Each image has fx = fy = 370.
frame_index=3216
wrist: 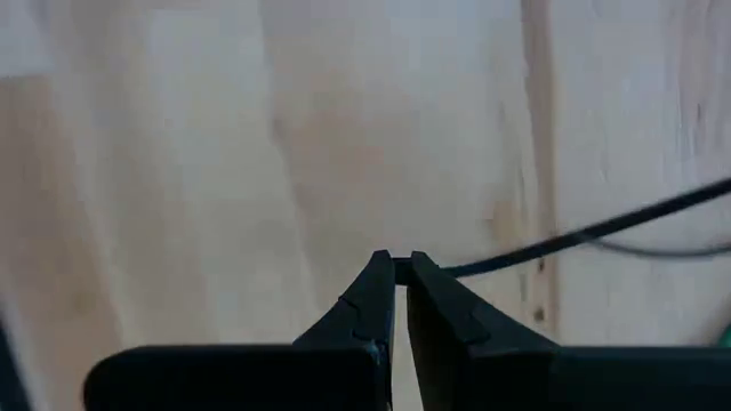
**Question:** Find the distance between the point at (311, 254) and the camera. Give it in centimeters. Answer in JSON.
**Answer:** {"estimate_cm": 14.1}

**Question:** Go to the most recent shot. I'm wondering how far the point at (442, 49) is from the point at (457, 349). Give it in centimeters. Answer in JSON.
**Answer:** {"estimate_cm": 10.1}

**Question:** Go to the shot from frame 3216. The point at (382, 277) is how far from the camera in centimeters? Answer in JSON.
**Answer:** {"estimate_cm": 8.5}

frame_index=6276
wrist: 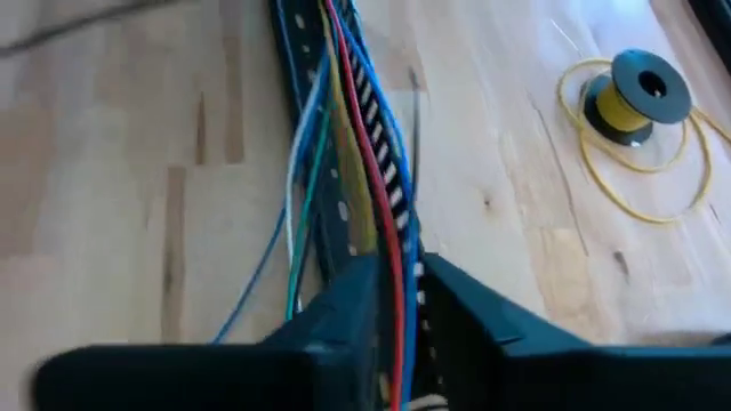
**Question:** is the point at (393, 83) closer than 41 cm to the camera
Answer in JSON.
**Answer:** {"estimate": true}

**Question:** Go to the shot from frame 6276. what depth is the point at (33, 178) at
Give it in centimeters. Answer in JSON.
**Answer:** {"estimate_cm": 19.7}

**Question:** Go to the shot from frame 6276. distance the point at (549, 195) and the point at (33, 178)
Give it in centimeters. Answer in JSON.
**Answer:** {"estimate_cm": 31.5}

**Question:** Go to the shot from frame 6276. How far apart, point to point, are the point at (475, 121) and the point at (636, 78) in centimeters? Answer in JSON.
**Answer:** {"estimate_cm": 12.4}

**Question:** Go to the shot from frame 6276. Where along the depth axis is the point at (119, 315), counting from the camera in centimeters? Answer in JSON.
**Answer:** {"estimate_cm": 18.2}

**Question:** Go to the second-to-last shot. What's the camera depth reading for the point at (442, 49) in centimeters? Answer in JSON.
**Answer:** {"estimate_cm": 12.5}

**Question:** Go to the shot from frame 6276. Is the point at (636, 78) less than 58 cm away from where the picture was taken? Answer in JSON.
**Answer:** {"estimate": true}

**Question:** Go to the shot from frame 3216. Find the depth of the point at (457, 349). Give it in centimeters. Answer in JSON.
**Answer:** {"estimate_cm": 6.0}

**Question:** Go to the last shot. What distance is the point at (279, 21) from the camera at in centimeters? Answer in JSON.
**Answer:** {"estimate_cm": 26.0}

